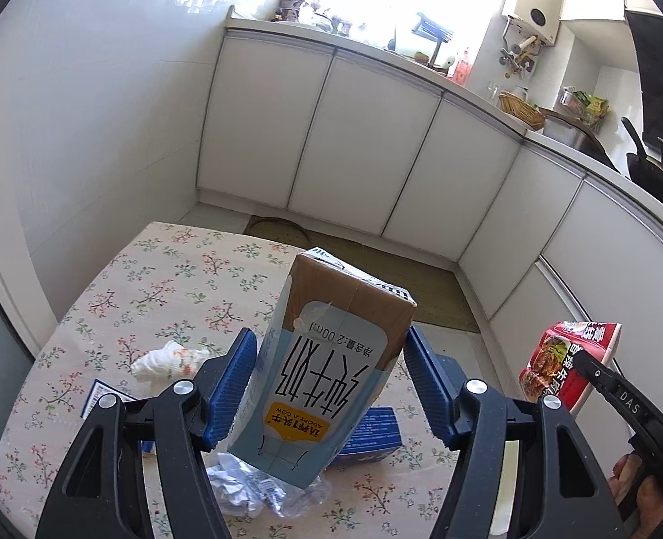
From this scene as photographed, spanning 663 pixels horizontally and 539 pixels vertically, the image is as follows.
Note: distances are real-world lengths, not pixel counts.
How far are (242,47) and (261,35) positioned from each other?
7.8 cm

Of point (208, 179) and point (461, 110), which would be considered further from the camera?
point (208, 179)

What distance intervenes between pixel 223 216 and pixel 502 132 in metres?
1.182

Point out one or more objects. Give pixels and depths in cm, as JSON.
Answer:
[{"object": "floral table", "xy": [161, 285], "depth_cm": 38.6}, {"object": "blue box", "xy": [372, 434], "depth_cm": 26.5}, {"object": "crumpled tissue", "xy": [165, 361], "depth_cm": 23.6}]

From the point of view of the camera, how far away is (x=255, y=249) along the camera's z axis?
1.699ft

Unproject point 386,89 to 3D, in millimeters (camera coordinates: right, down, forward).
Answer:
(187, -608, 791)

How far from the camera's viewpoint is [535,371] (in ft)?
0.702

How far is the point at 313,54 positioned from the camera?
2.357 feet

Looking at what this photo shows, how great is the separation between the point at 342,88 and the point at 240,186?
1.765 feet

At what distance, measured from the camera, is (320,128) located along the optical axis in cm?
88.3

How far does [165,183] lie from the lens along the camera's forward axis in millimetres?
753

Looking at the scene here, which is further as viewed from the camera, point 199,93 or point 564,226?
point 199,93

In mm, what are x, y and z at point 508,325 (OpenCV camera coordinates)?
(604, 195, 798)

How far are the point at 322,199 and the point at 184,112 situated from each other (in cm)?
60.6

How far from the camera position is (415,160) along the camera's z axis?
943mm

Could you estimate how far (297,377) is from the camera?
99 mm

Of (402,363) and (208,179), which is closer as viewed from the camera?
(402,363)

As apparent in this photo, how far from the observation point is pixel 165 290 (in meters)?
0.381
